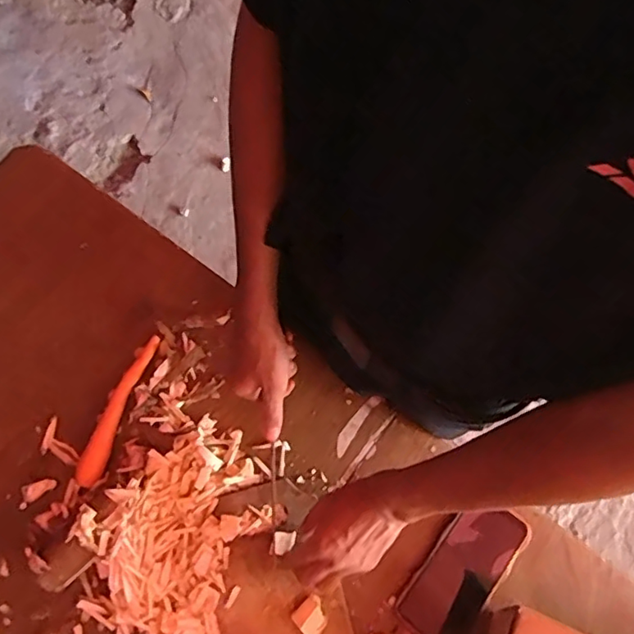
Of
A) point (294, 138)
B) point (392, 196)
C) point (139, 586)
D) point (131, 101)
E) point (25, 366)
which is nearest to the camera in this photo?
point (392, 196)

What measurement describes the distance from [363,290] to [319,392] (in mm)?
317

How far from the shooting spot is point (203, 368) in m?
0.676

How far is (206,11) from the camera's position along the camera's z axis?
1.718 m

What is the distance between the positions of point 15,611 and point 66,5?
1.823m

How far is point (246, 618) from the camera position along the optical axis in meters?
0.599

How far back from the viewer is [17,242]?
0.725m

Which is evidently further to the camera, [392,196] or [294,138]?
[294,138]

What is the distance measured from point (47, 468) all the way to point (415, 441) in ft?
1.424

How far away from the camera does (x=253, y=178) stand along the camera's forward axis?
0.455m

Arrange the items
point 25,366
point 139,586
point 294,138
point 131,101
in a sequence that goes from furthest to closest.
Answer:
1. point 131,101
2. point 25,366
3. point 139,586
4. point 294,138

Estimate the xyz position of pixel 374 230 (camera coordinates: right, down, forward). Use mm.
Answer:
(38, -57, 367)

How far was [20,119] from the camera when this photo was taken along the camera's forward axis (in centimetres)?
165.1

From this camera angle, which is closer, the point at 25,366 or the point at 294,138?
the point at 294,138

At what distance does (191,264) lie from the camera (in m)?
0.707

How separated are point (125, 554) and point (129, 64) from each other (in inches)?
61.22

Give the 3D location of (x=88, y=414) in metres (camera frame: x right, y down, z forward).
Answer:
(-0.272, 0.115, 0.660)

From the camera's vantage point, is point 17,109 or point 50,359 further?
point 17,109

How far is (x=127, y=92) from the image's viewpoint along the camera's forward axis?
5.520ft

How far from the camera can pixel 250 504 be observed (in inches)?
24.73

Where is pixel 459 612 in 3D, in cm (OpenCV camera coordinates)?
(16.7, 34.8, 65.4)

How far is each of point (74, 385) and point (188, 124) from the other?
1146mm

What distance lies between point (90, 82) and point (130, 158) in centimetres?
29.3
